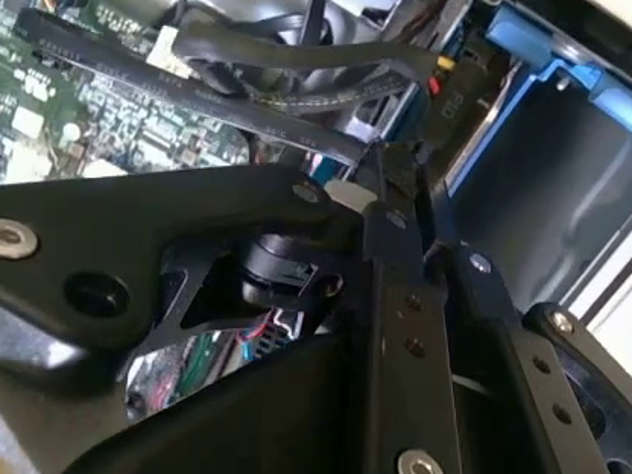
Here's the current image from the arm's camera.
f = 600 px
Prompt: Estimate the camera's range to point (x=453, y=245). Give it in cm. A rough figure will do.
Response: Approx. 12 centimetres

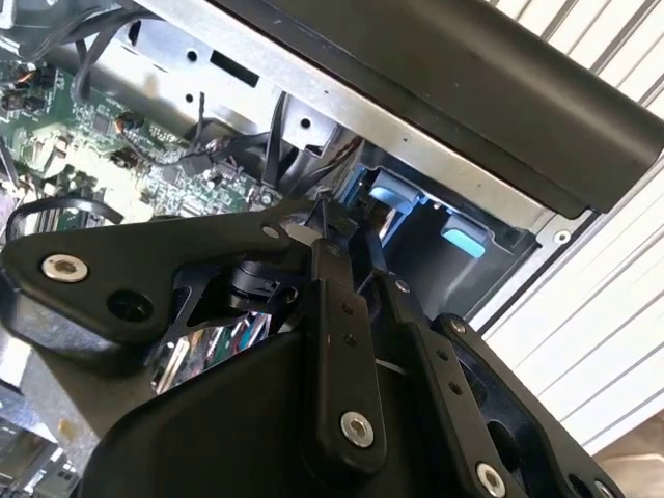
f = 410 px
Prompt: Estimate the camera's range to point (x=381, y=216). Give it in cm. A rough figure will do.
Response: Approx. 16 centimetres

